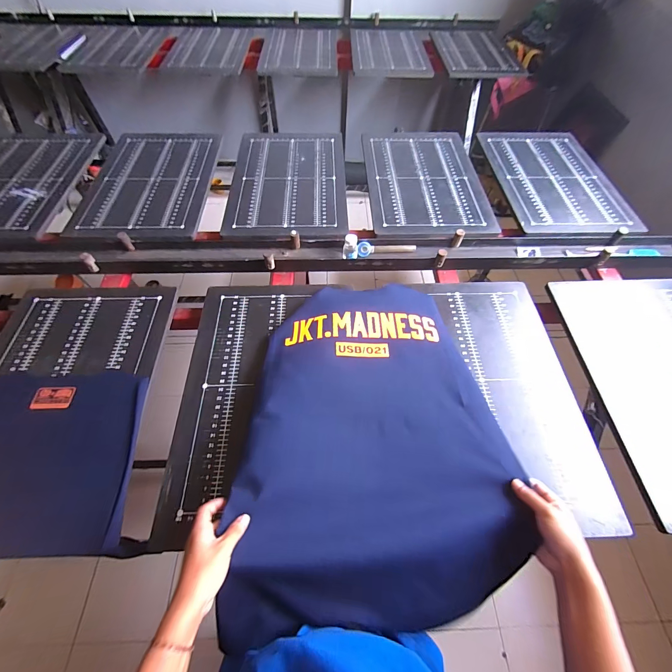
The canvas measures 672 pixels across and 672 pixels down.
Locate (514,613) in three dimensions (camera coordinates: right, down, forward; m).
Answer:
(0.676, 1.051, 1.169)

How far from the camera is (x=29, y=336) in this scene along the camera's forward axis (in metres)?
0.783

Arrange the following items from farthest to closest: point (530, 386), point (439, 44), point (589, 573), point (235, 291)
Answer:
point (439, 44)
point (235, 291)
point (530, 386)
point (589, 573)

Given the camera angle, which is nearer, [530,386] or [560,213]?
[530,386]

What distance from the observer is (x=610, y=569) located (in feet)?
4.389

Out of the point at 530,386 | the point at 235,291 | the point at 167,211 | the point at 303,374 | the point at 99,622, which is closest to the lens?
the point at 303,374

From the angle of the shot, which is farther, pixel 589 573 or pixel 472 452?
pixel 472 452

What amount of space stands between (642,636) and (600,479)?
132.3 cm

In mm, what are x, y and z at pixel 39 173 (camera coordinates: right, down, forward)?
(-1135, -621, 1181)

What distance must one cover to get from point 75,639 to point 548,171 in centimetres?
257.0

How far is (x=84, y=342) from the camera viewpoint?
782 mm

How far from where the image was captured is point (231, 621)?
17.12 inches

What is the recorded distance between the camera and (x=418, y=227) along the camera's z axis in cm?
101.1

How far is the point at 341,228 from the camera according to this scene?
998 mm

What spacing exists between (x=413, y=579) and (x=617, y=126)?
2579mm

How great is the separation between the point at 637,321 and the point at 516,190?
0.580 m

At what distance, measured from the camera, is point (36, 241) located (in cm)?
100.4

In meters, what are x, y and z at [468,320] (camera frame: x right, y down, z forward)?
(0.348, -0.040, 0.813)

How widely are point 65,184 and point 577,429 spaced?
1768 mm

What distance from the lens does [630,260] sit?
988mm

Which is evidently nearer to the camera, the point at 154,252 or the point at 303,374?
the point at 303,374

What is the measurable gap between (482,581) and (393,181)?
115.5cm

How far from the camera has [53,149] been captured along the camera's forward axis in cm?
123.7
